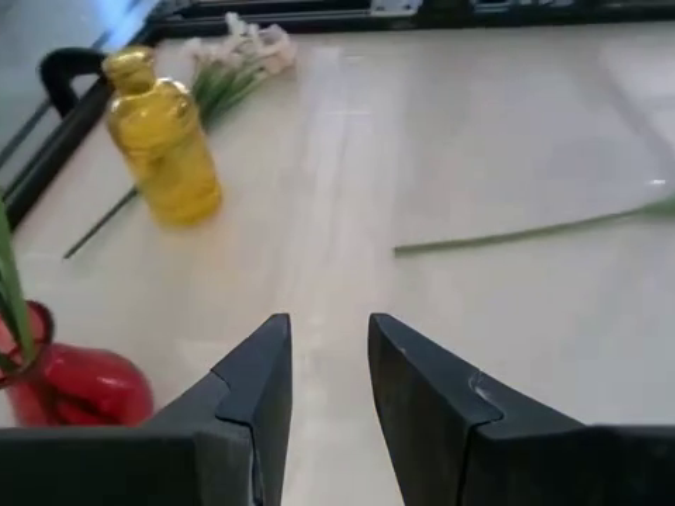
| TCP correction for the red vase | Left: 10 cm, down: 8 cm. |
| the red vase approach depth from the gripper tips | 9 cm. |
